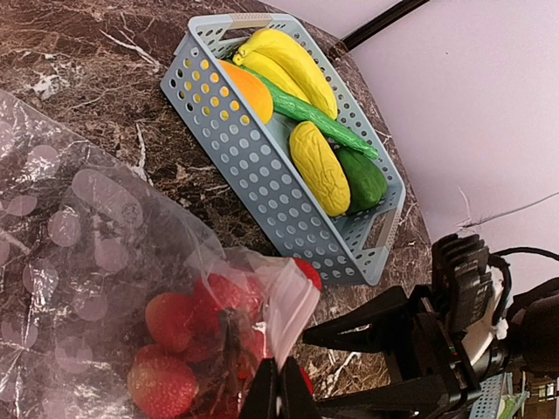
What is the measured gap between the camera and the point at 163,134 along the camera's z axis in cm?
26.1

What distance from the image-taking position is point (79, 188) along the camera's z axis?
0.593ft

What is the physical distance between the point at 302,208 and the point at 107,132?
0.180 metres

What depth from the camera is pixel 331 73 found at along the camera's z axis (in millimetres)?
368

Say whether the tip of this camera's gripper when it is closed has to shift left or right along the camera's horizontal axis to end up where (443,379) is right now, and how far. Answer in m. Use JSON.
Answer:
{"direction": "right", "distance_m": 0.098}

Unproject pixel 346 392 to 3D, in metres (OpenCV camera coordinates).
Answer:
(0.092, 0.224, 0.316)

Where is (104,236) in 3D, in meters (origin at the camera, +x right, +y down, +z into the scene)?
(-0.116, 0.018, 0.184)

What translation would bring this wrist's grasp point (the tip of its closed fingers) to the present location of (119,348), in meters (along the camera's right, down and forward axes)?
(-0.101, 0.035, 0.070)

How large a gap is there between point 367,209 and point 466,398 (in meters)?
0.277

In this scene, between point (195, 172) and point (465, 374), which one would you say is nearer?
point (465, 374)

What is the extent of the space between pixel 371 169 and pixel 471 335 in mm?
253

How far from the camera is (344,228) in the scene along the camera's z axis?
39.5 cm

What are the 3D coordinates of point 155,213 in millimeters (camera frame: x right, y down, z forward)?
(-89, 2, 216)

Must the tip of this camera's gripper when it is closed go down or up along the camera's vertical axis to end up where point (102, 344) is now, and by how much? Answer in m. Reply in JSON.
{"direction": "down", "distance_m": 0.033}

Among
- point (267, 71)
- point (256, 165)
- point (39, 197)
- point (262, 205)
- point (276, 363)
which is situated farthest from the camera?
point (267, 71)

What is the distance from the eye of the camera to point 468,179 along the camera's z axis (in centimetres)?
63.7

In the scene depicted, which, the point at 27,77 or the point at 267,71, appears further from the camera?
the point at 267,71

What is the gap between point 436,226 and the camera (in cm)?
71.4

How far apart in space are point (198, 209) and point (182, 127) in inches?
3.38

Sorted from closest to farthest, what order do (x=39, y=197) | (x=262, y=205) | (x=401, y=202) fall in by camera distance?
1. (x=39, y=197)
2. (x=262, y=205)
3. (x=401, y=202)

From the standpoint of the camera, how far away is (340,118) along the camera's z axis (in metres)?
0.396

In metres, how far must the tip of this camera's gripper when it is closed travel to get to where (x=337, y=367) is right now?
0.273

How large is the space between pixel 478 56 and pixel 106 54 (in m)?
0.779

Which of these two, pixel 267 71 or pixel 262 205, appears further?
pixel 267 71

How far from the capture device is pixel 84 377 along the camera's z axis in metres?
0.144

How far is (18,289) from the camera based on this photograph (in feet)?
0.471

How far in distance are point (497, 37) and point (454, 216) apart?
47.9 cm
